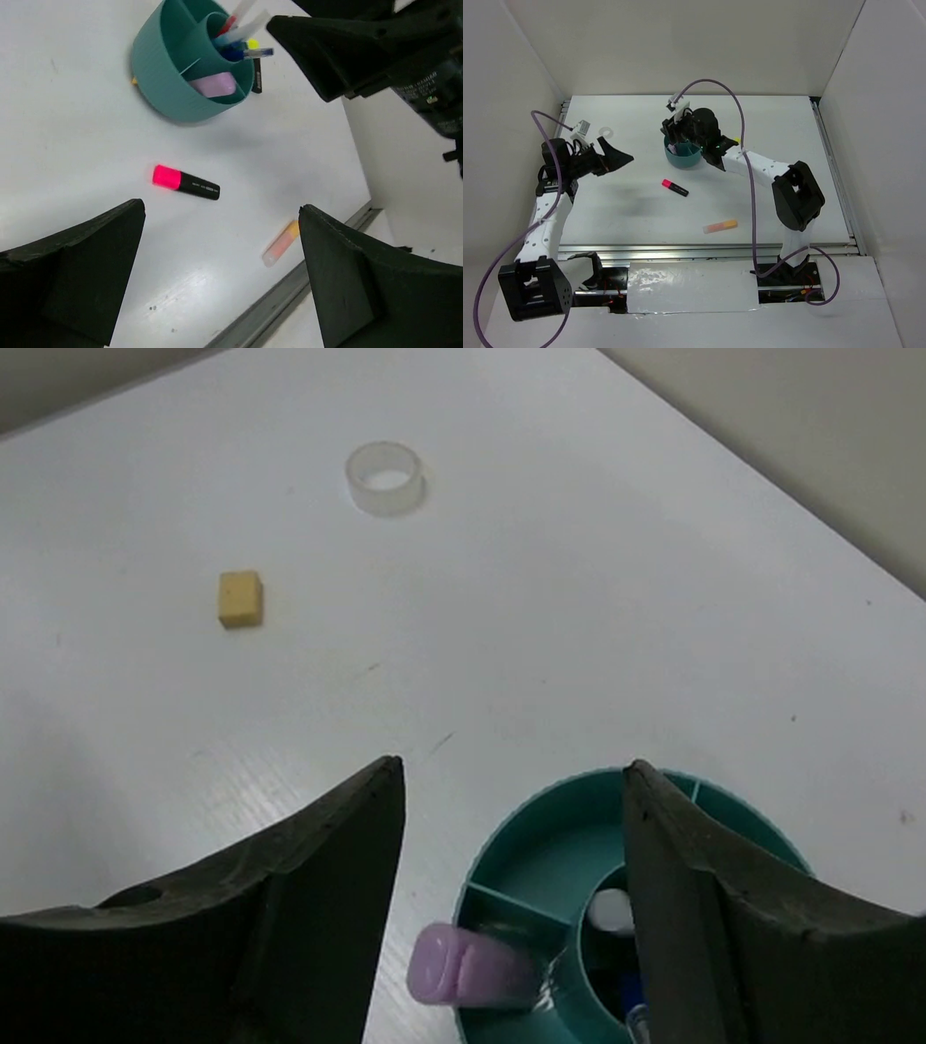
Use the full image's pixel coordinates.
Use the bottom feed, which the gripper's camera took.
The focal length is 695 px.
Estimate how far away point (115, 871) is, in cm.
34.1
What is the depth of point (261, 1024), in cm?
7.5
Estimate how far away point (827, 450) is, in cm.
47.2
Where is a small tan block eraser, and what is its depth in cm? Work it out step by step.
Location: (240, 598)
Endpoints: (218, 600), (262, 600)
Span in pixels = 262 - 218 = 44 px
Physical span ≈ 2.6 cm
Distance from the camera = focal length * physical span / span in pixels = 695 * 2.6 / 44 = 41.1 cm
